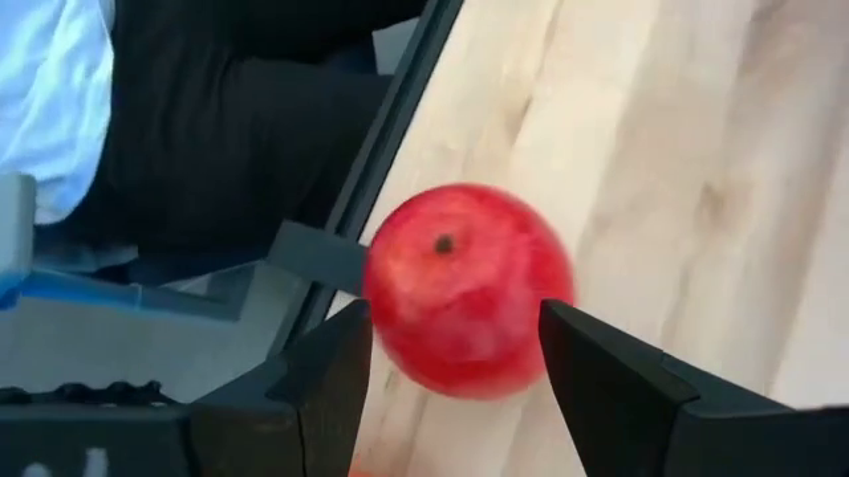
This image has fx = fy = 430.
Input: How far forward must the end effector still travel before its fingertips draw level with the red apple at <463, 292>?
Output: Roughly 2.3 cm
